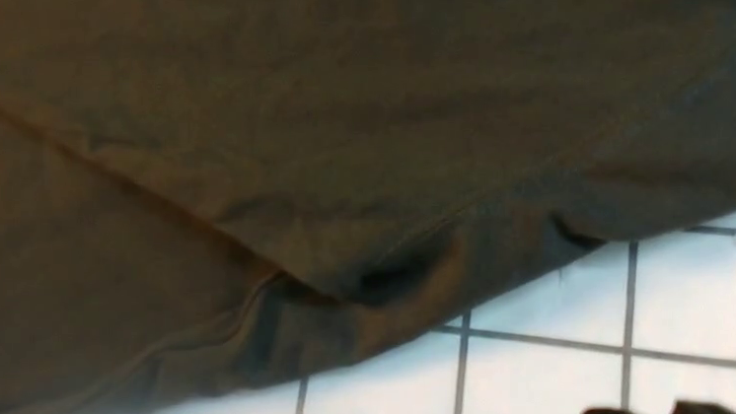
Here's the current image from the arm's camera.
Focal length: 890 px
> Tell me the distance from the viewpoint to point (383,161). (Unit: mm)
Around 294 millimeters
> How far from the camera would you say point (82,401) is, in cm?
Around 28.3 centimeters
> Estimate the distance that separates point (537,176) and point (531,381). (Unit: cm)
Around 6.5 centimeters
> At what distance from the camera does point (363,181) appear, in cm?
Around 29.3 centimeters
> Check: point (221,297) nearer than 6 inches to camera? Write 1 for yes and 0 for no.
0
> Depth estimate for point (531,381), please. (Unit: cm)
Around 27.4 centimeters
